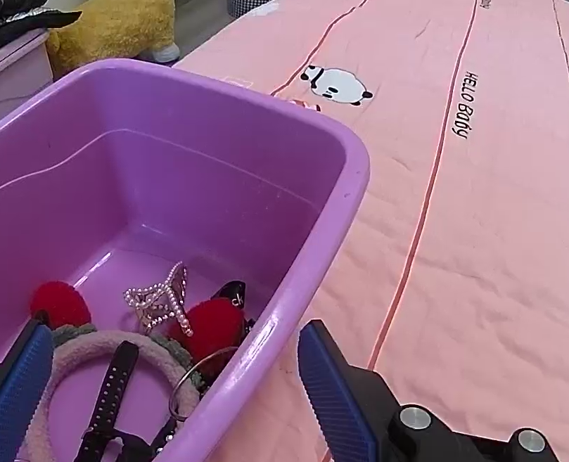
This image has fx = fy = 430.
Operator: nearer the camera? point [63, 69] or the bed seen at [525, 241]
Robot: bed seen at [525, 241]
Operator: nearer the camera? point [85, 39] or point [27, 24]
Robot: point [27, 24]
Operator: nearer the camera? point [480, 161] or point [209, 437]
Robot: point [209, 437]
Operator: How far is point [480, 161] located from the bed seen at [525, 241]? [mm]
Robot: 133
Operator: Please report the distance between the lens and point [140, 292]. [mm]
Robot: 362
Operator: Find the distance between point [325, 290] and the camera. [mm]
Robot: 414
Operator: Distance between point [209, 437] and point [27, 24] please
[mm]
Robot: 1157
Operator: need distance point [85, 39] to point [63, 69]
[mm]
Robot: 134
